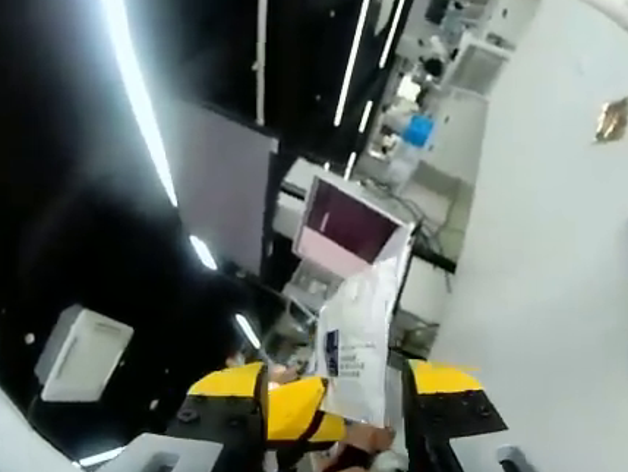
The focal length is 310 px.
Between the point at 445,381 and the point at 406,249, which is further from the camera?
the point at 406,249

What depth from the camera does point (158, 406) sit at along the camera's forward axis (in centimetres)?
373.8

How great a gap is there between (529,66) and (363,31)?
4.166 m

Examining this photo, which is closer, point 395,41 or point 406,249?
point 406,249

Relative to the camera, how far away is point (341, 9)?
3.392m

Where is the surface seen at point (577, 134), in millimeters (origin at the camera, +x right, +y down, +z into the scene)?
(372, -145, 304)

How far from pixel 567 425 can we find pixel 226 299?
168.95 inches

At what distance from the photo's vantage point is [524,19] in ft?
4.496

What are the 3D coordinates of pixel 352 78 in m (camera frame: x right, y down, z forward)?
(0.561, -2.436, 4.341)

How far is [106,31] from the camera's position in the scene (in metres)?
1.307

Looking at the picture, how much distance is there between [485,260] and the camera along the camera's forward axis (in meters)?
0.499

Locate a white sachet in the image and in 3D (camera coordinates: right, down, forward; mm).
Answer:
(353, 333), at (15, 39, 118)

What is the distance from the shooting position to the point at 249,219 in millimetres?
779

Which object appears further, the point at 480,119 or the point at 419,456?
the point at 480,119

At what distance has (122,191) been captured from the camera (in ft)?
7.146

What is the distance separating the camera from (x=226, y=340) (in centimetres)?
433.6

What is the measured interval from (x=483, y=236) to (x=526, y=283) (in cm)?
23.9

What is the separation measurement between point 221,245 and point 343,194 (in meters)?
0.514
